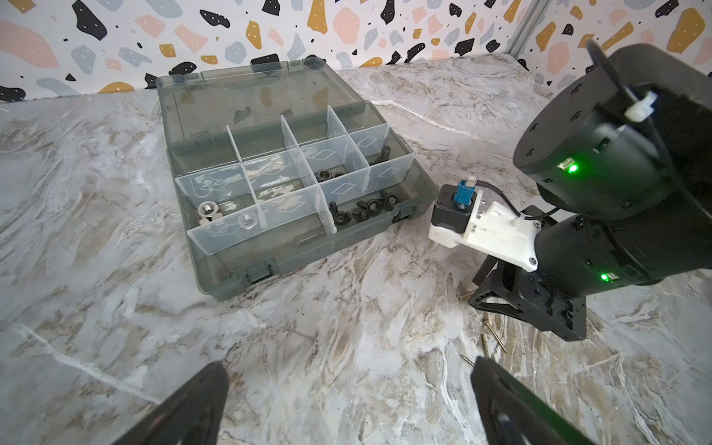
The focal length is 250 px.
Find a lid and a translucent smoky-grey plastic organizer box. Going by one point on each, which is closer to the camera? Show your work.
Lid: at (243, 96), depth ≈ 44.1 cm
Translucent smoky-grey plastic organizer box: at (278, 141), depth ≈ 38.1 cm
Compare the depths: 38.1 < 44.1
Answer: translucent smoky-grey plastic organizer box
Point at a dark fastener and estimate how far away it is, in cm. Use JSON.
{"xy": [342, 217], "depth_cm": 34.5}
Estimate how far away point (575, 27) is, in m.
0.577
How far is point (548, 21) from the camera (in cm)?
61.9
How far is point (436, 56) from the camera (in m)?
0.630
